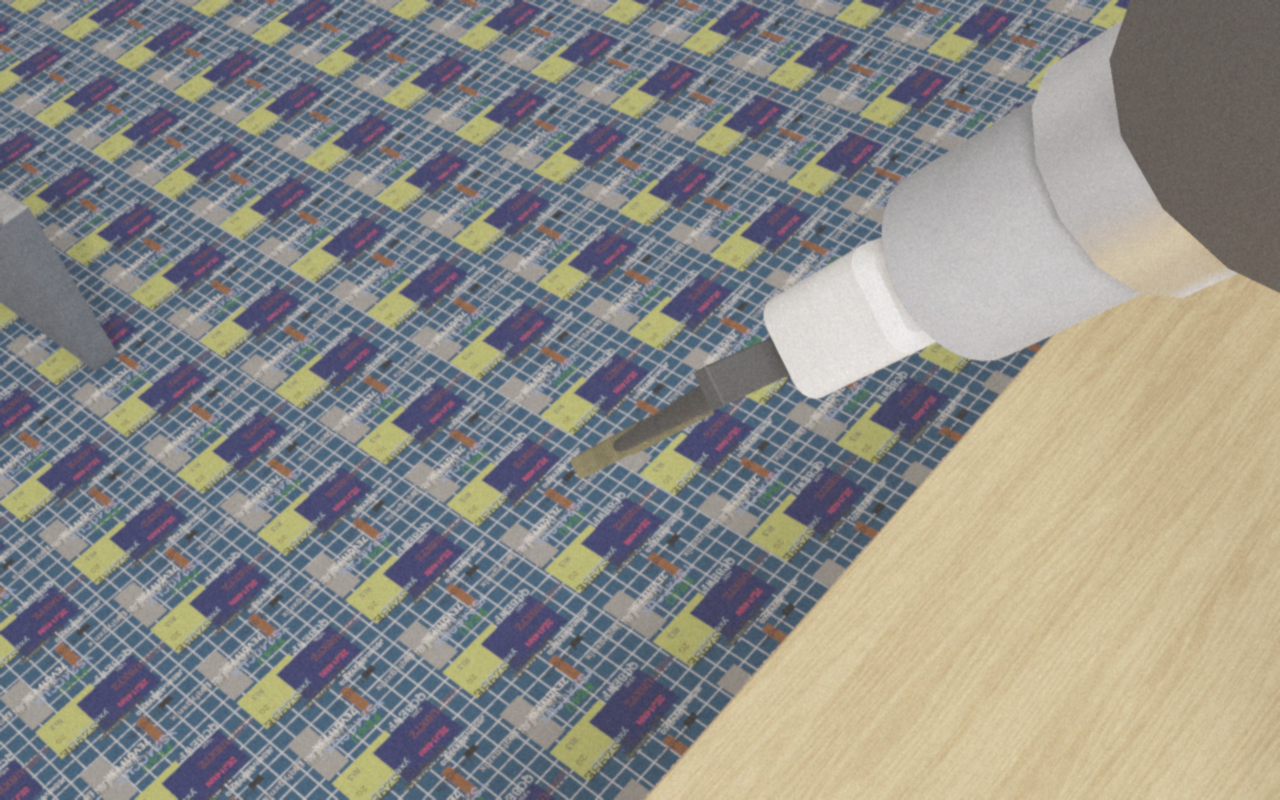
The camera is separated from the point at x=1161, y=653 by 82.3 centimetres.
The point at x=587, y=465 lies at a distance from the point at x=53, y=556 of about 150.7 centimetres.
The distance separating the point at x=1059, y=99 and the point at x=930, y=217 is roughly 4.6 centimetres.
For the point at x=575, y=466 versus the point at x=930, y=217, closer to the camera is the point at x=930, y=217.
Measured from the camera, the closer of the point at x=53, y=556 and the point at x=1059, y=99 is the point at x=1059, y=99.
